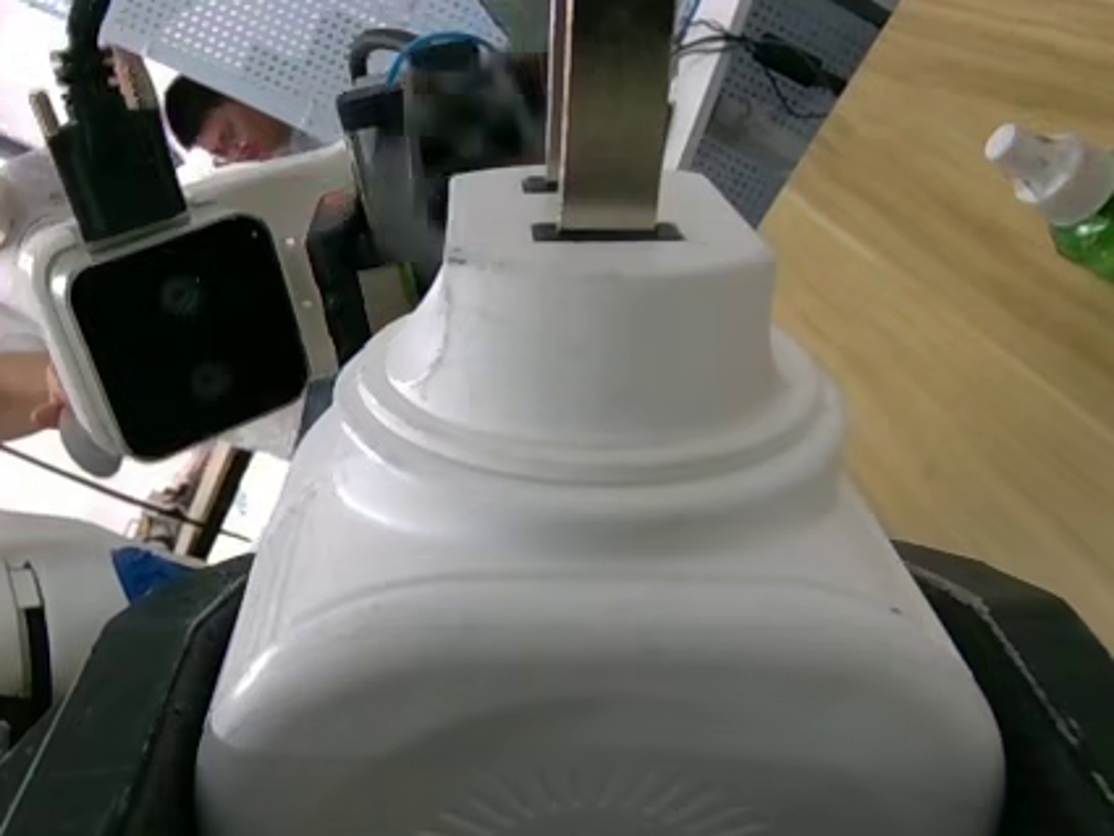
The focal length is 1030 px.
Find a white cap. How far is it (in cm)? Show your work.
Pixel: (1065, 176)
Opposite edges: (985, 147), (1109, 199)
Apparent size = √((1109 - 985)² + (199 - 147)²) = 134 px
Actual size ≈ 4.6 cm
Depth = focal length × actual size / apparent size = 1030 × 4.6 / 134 = 35.4 cm
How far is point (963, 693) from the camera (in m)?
0.07
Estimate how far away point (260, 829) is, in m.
0.07
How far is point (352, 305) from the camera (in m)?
0.20
